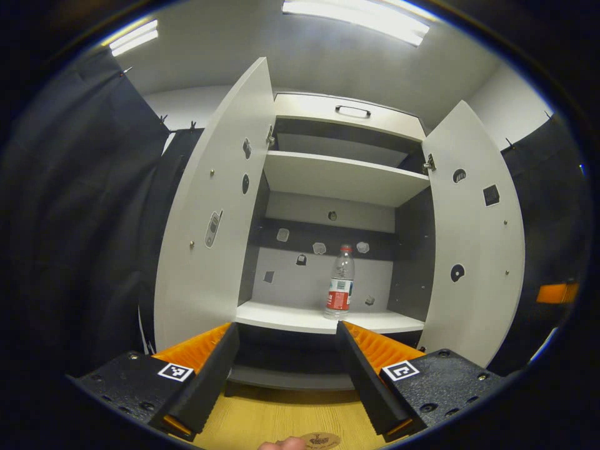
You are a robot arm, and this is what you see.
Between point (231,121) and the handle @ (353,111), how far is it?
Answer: 436 mm
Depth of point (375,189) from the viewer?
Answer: 582 mm
